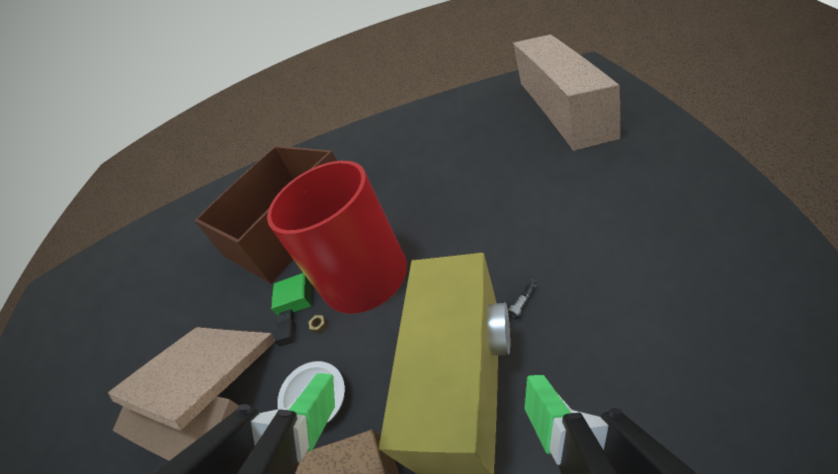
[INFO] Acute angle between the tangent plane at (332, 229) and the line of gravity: 0 deg
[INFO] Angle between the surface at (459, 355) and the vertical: 90 deg
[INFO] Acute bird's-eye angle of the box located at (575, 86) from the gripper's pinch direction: 84 deg
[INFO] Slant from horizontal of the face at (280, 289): 0 deg
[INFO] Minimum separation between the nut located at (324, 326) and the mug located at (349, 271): 0.4 inches
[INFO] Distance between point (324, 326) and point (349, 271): 2.3 inches
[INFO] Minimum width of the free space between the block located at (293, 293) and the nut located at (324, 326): 0.7 inches
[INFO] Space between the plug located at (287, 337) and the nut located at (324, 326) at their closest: 0.6 inches
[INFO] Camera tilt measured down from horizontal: 42 deg
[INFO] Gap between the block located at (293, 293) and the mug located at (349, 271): 0.4 inches
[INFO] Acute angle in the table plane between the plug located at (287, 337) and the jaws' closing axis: 78 deg
